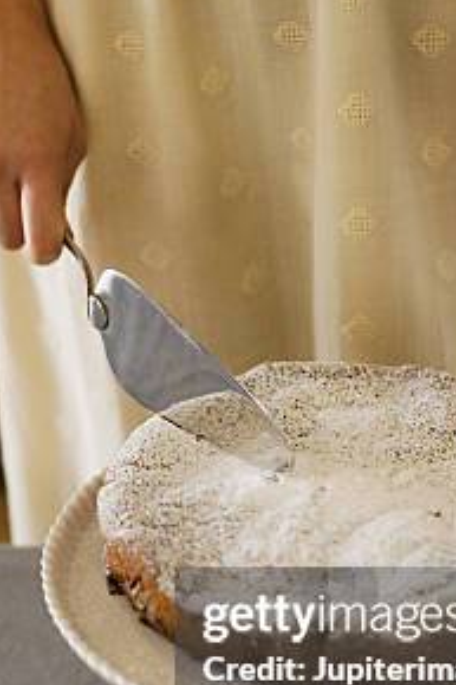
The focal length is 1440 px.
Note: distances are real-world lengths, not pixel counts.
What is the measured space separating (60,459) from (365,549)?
61cm

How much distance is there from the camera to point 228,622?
62cm

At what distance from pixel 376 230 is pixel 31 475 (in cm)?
41

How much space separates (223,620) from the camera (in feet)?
2.02

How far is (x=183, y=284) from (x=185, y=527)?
38cm

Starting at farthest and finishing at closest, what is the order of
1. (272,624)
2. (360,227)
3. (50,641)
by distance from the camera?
1. (360,227)
2. (50,641)
3. (272,624)

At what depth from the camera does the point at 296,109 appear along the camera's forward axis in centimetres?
98

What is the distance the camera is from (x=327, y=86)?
0.94m

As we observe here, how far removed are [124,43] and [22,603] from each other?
40 centimetres

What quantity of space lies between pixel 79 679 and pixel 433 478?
21 centimetres

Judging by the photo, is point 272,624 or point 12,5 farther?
point 12,5

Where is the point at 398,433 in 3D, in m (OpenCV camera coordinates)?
(0.09, 0.05, 0.72)

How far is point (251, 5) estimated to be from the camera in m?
0.96

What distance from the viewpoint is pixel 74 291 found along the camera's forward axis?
1.06 m

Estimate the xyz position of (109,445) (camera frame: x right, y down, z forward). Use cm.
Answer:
(-9, 8, 108)

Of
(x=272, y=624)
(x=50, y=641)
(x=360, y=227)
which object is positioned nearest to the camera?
(x=272, y=624)

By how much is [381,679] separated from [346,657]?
17mm

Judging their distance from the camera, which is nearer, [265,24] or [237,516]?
[237,516]

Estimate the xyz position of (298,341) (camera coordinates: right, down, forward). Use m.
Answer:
(0.05, 0.00, 1.05)

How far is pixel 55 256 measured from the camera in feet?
2.83

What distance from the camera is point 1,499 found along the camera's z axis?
69.7 inches

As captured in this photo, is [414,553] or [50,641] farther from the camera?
[50,641]

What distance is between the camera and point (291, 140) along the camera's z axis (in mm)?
985
